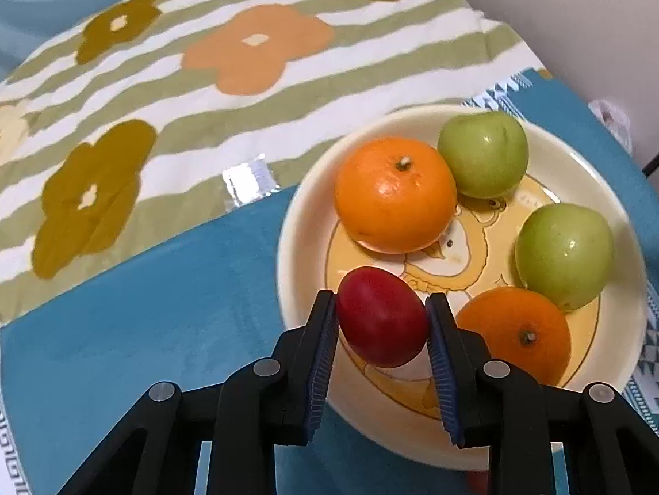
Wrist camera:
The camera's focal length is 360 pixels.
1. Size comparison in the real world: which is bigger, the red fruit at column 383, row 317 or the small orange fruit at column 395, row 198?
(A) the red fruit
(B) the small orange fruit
B
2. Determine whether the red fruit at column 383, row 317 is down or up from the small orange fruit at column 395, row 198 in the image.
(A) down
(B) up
A
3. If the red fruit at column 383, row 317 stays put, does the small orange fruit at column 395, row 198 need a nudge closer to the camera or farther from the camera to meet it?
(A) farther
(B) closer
B
